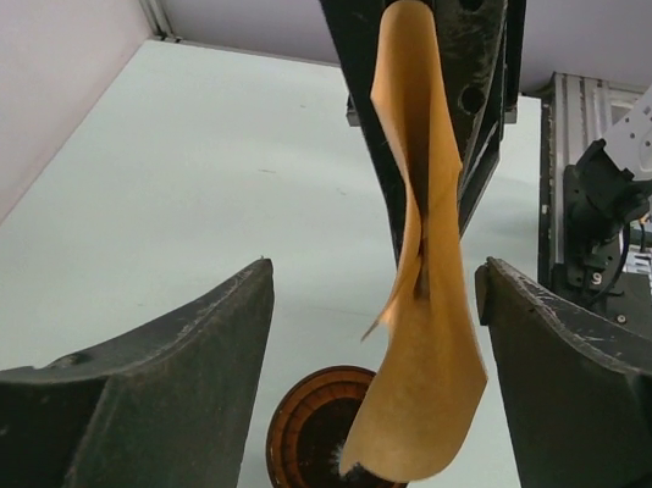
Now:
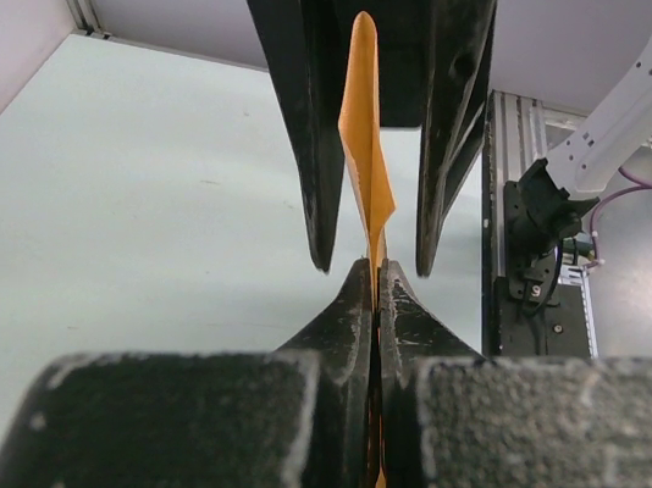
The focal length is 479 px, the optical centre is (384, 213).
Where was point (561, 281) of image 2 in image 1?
[626, 269]
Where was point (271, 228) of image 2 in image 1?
[324, 214]
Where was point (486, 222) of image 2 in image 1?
[545, 208]
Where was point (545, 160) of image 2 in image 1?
[602, 141]
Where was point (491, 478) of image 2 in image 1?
on the gripper
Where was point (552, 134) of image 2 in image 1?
[619, 115]
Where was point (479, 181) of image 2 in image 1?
[536, 166]
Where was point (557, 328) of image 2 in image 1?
[620, 318]
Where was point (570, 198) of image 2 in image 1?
[635, 178]
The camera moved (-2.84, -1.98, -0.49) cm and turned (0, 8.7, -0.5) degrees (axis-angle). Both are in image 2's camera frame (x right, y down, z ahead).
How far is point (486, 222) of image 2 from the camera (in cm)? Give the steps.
In image 1: (545, 208)
Lens distortion: small
Corrected for the turn = (545, 208) rotated by (0, -8.7, 0.5) degrees = (467, 209)
Shift in x = 467 - 486 = -19 px
Pixels from centre = 467 - 384 = 83 px
Depth = (focal length * move right - pixels from centre * move ahead) / shift = (479 * (-2.84) - 83 * (-0.49)) / (-19) = (-1360.36 - (-40.67)) / (-19) = -1319.69 / (-19) = 69.5 cm
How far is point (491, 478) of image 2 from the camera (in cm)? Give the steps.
In image 1: it moves with the camera, so can't triangulate
Depth: about 3.0 cm
